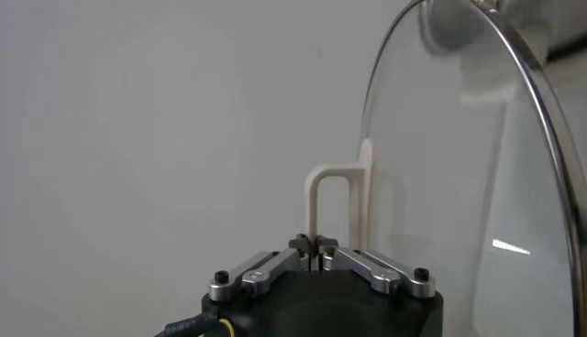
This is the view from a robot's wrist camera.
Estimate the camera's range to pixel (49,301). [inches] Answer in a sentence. Its depth is about 23.8 inches.
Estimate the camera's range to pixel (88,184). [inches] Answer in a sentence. Its depth is about 22.4 inches.
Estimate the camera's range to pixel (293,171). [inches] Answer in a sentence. Its depth is about 21.6 inches.
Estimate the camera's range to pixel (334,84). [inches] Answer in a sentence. Its depth is about 20.5 inches.
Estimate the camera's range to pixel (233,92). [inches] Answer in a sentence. Its depth is about 20.9 inches.
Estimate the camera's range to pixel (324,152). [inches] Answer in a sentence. Its depth is about 21.3 inches.
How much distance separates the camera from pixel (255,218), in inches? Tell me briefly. Close to 22.3 inches.
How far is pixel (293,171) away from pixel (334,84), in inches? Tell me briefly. 6.6 inches or so.
